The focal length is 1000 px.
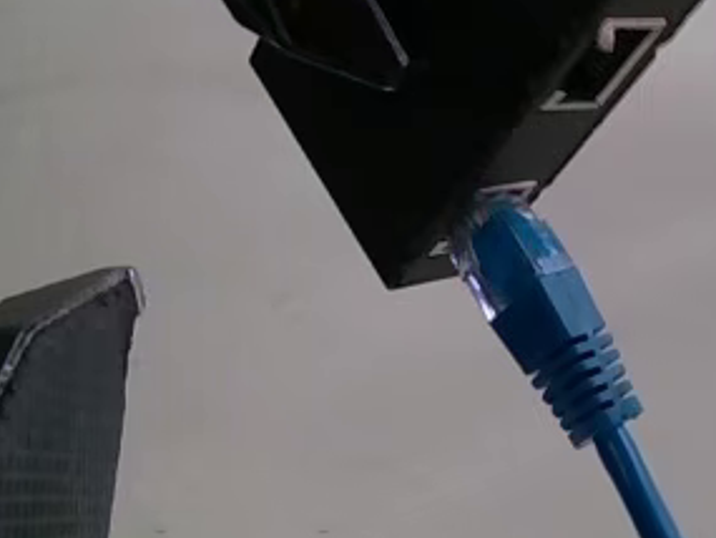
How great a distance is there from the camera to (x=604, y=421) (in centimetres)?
11.2

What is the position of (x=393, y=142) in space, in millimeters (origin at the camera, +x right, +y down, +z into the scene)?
(5, -17, 131)

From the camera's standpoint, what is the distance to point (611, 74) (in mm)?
118

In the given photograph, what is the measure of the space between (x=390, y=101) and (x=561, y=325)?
37mm

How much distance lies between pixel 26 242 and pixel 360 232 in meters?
0.141

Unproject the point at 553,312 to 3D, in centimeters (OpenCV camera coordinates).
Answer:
(2.3, 0.5, 11.5)

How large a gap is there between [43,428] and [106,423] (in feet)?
0.053

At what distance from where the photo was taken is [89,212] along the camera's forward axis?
264mm

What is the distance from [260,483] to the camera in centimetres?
23.6

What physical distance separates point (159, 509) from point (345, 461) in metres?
0.045

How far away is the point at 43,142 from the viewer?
26.6 cm

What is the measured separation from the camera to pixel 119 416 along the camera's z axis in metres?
0.097

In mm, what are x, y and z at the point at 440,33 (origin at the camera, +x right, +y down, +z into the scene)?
(10, -29, 120)

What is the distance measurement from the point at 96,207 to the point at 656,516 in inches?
7.74

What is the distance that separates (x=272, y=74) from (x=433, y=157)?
1.26 inches

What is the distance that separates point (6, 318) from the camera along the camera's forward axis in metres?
0.083

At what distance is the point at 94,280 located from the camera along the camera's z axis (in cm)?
9.7

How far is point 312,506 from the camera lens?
9.15 inches
